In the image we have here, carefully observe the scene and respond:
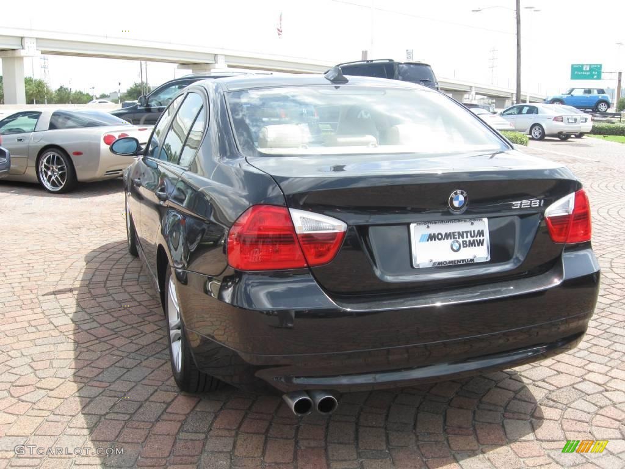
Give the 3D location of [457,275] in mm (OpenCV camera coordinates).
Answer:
(615, 172, 2719)

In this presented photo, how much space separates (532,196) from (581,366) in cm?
149

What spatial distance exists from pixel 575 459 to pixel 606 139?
26.8 metres

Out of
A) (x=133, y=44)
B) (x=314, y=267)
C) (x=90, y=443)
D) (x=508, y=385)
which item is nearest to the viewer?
(x=314, y=267)

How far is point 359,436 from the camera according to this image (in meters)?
3.05

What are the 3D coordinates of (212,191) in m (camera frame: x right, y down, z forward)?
(-0.46, -0.20, 2.95)

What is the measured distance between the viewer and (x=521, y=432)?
10.1ft

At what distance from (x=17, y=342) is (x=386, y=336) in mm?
2856

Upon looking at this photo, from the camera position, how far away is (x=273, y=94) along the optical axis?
364 centimetres

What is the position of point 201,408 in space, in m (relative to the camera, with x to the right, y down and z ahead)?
(-0.58, 0.91, 3.34)

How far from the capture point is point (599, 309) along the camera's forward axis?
476 centimetres

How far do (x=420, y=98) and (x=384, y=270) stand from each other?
5.60ft

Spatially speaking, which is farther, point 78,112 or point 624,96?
point 624,96

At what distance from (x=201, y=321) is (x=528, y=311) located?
1.45 m

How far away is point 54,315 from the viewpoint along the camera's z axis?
189 inches

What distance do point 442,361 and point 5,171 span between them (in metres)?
9.05

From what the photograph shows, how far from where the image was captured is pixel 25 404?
11.2 feet

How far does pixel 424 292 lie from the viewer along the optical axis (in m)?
2.68

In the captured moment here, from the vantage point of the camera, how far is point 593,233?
739cm

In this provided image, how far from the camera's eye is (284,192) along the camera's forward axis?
257 cm

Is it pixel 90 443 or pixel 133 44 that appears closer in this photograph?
pixel 90 443

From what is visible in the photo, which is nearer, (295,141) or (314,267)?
(314,267)

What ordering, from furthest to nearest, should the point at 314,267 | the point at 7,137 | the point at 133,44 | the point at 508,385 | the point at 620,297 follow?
the point at 133,44 → the point at 7,137 → the point at 620,297 → the point at 508,385 → the point at 314,267
